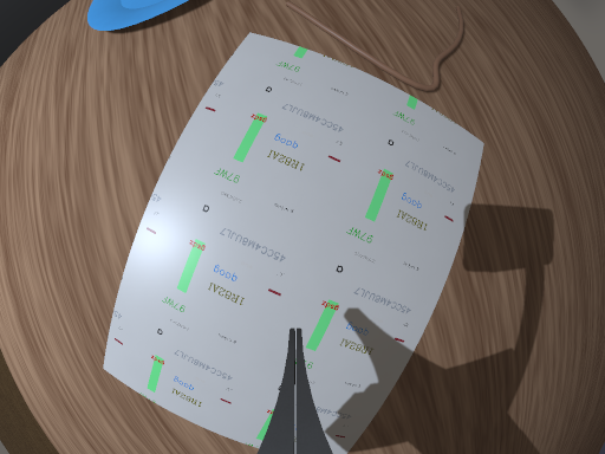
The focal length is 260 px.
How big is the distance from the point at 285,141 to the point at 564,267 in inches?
12.05

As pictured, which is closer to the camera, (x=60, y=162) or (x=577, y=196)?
(x=60, y=162)

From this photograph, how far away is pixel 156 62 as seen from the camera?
0.156 m

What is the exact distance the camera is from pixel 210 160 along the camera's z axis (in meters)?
0.155

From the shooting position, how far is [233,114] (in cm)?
15.7

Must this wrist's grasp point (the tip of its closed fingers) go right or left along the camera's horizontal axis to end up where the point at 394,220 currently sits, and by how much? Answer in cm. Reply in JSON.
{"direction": "right", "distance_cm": 6.2}

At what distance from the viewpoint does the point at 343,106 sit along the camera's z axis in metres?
0.162

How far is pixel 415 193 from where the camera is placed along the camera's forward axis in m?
0.161

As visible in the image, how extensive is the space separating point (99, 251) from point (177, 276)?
0.070 metres

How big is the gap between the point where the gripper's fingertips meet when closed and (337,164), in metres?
0.103

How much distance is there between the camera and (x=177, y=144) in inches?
6.08

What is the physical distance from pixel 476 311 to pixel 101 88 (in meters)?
0.364

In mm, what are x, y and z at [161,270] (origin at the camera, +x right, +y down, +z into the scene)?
(-93, 28, 150)

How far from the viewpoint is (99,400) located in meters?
0.140

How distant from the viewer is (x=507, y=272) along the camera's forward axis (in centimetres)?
16.4

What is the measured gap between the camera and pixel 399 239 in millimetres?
159

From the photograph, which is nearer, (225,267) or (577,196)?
(225,267)

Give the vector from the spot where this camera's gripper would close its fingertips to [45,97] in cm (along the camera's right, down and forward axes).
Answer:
(-27.0, -18.5, 3.7)

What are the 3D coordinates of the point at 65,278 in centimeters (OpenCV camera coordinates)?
(-19.4, 4.2, 14.4)

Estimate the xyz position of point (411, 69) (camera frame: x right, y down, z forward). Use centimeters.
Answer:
(8.8, -12.7, 16.7)

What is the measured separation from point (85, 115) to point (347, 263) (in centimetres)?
24.6

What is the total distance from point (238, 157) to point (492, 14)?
0.363 metres

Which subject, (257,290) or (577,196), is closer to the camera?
(257,290)

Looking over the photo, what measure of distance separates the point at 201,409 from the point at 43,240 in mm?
197
